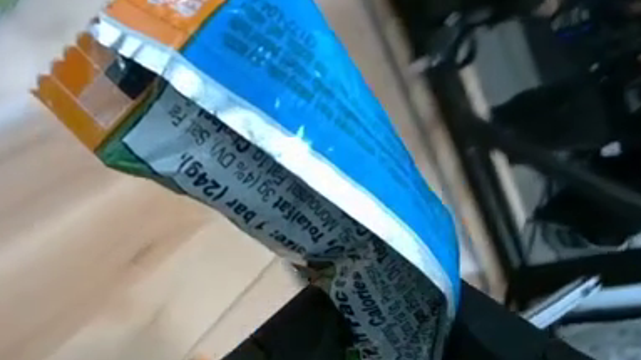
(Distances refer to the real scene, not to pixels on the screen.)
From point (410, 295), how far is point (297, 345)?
19 millimetres

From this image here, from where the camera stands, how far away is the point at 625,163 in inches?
99.01

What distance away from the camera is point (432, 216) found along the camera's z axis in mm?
78

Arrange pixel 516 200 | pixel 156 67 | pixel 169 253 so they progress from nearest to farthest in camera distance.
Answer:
1. pixel 156 67
2. pixel 169 253
3. pixel 516 200

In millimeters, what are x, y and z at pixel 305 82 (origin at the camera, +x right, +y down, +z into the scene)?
(-2, -12, 70)

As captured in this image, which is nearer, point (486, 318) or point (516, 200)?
point (486, 318)

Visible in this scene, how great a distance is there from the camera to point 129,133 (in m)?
0.067

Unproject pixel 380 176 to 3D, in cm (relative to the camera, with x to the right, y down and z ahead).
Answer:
(0.8, 0.0, 7.2)

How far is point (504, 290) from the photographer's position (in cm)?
67.7

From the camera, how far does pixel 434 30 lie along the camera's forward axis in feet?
1.967

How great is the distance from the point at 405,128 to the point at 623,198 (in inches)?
10.26

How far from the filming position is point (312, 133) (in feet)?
0.221

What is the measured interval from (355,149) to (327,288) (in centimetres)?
2.3

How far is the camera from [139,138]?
0.221 ft

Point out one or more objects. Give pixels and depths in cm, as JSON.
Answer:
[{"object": "wrapper", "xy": [389, 335], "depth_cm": 8.3}]

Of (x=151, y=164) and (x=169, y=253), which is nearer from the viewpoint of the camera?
(x=151, y=164)

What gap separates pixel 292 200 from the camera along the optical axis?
0.073 metres

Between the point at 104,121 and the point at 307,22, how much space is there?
2.9 cm
